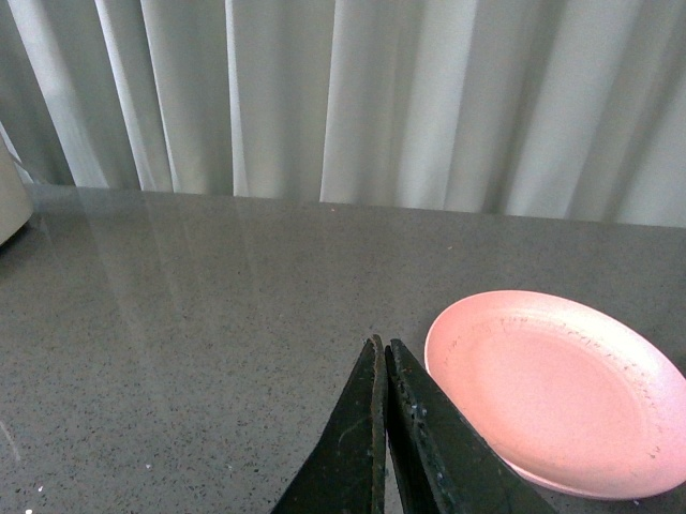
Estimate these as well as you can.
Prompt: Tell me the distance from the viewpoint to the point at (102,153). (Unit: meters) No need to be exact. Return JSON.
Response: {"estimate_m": 0.73}

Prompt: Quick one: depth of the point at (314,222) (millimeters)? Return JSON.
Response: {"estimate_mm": 670}

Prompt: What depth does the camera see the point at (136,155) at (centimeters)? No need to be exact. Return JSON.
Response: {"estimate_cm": 72}

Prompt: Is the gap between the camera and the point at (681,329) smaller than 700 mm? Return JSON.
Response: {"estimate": true}

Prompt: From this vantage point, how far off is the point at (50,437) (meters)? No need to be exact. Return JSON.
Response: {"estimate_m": 0.34}

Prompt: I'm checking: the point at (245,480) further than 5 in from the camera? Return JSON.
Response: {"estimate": true}

